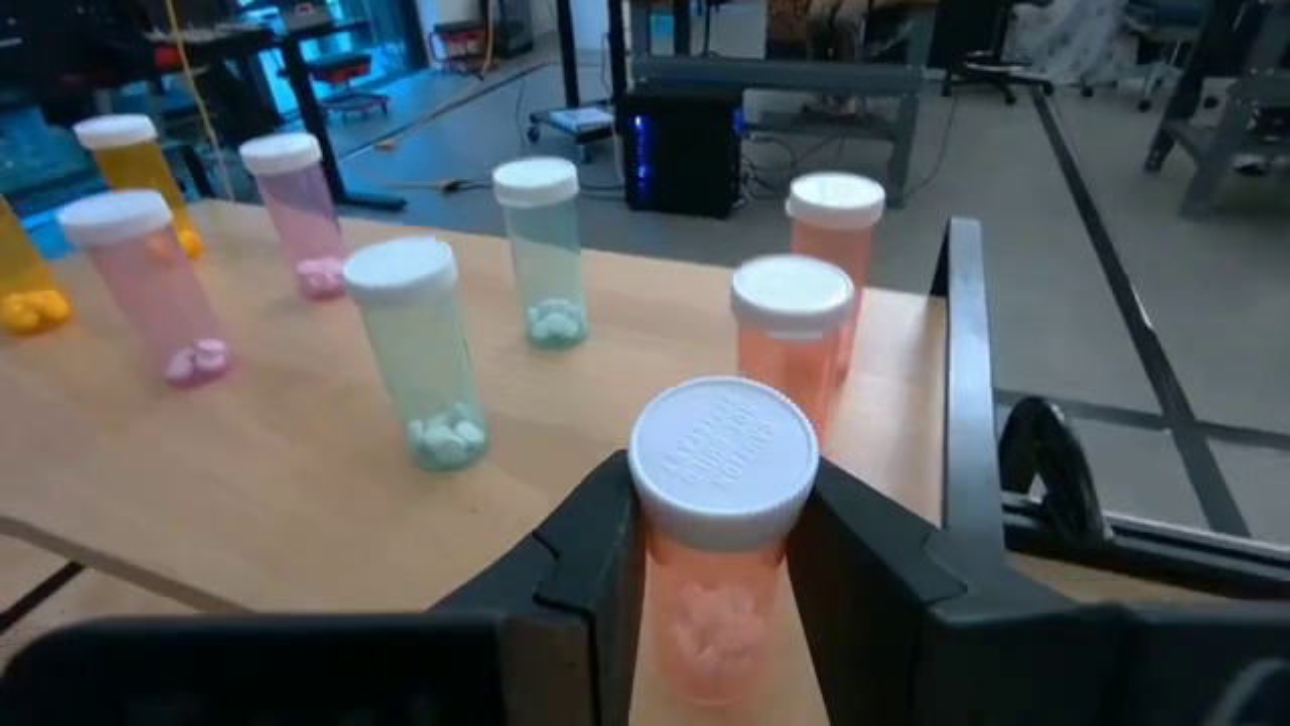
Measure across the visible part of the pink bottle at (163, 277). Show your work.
Real span ~ 2.5 cm
Endpoints: (119, 307), (188, 261)
Span in pixels = sqrt((188 - 119)**2 + (307 - 261)**2) = 83 px
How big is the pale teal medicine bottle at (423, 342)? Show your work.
Real span ~ 6.6 cm
Endpoints: (390, 241), (464, 465)
Span in pixels = sqrt((464 - 390)**2 + (465 - 241)**2) = 236 px
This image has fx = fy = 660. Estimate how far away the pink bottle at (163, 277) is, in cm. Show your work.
Depth = focal length * real span / span in pixels = 660 * 2.5 / 83 = 19.9 cm
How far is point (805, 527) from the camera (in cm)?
8.8
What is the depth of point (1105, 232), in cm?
252.7
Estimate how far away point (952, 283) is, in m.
0.201
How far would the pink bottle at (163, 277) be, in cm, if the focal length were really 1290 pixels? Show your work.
Depth = focal length * real span / span in pixels = 1290 * 2.5 / 83 = 38.9 cm
